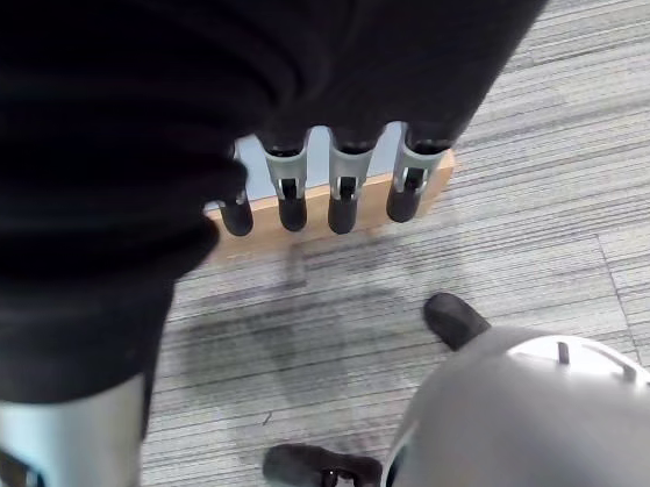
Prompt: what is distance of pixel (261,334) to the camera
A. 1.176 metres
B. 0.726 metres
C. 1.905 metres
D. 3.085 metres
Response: B.

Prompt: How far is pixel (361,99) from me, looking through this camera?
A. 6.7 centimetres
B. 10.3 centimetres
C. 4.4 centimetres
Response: B.

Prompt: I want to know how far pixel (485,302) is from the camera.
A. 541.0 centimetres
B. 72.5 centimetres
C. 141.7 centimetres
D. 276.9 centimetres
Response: B.

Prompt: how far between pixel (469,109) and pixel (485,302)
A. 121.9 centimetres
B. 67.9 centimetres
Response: B.

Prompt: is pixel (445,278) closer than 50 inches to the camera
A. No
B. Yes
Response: B.

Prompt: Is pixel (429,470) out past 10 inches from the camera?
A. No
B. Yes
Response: A.

